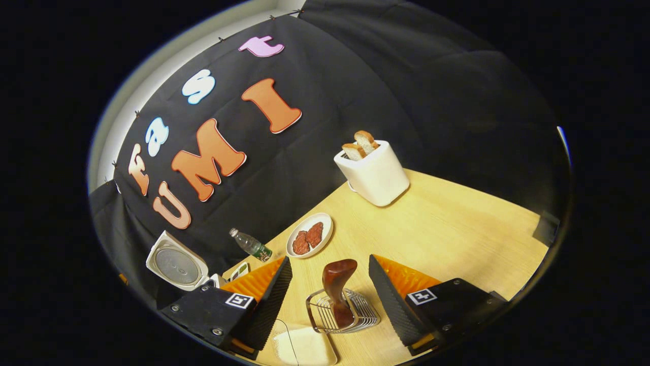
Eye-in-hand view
Checking: how far is the white toaster @ column 372, row 170 from my camera right now? Answer: 14.2 inches
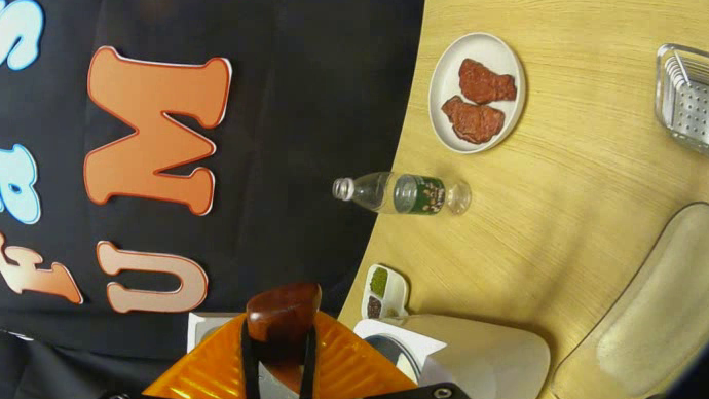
Checking: how far is the wooden spoon @ column 282, row 312 from my camera right now? Answer: 4.2 inches
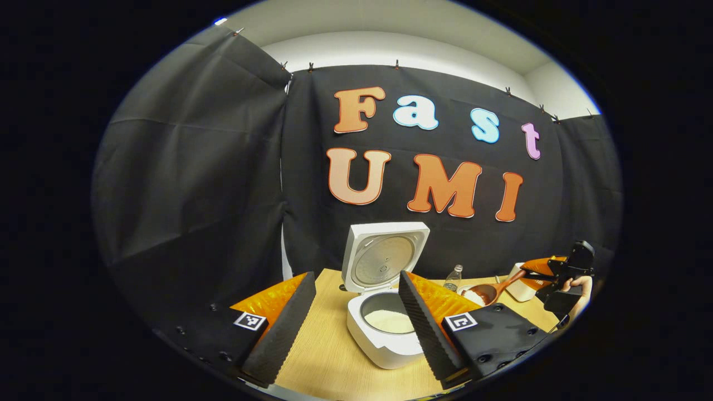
Checking: how far is the spot at pixel column 253, row 241 from my camera right now? Answer: 29.3 inches
